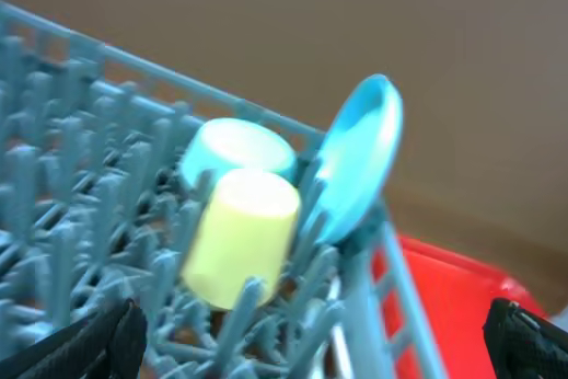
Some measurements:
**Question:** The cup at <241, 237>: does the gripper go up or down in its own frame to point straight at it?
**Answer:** down

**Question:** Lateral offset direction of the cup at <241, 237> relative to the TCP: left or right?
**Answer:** left

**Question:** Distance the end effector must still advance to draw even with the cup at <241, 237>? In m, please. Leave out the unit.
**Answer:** 0.122

